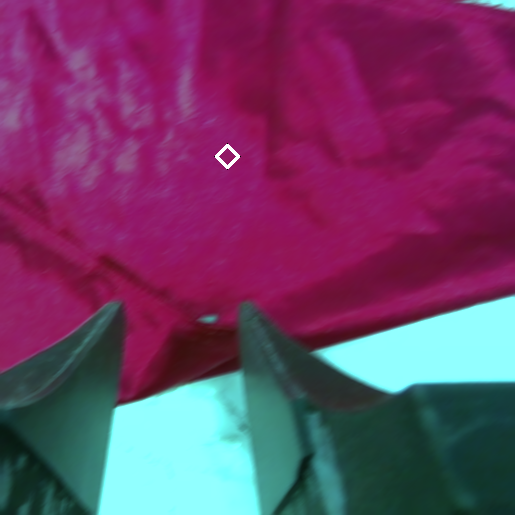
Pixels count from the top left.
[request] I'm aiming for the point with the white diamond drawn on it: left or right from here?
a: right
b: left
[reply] a
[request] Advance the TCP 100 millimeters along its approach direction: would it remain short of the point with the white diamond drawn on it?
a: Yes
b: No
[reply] b
